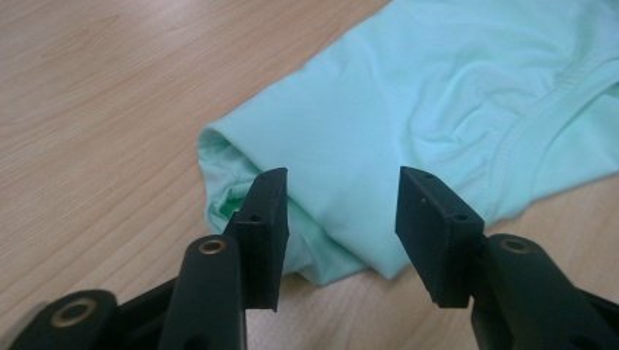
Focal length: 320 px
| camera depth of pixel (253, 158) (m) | 0.127 |
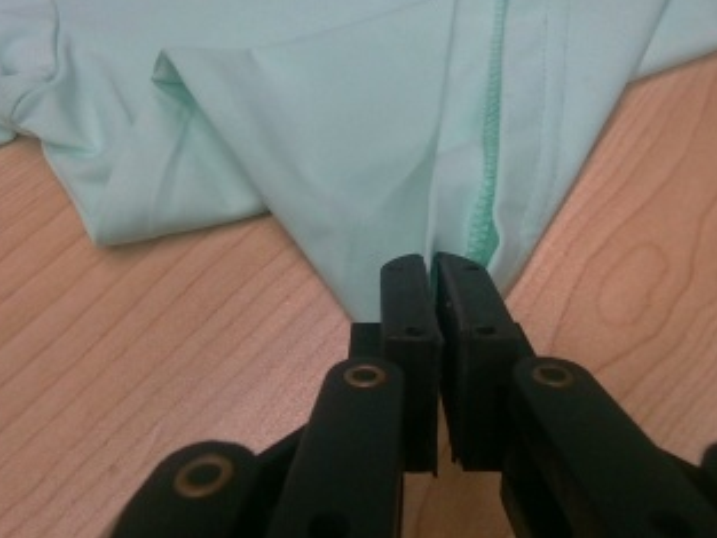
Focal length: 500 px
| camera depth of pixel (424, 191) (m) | 0.121 |
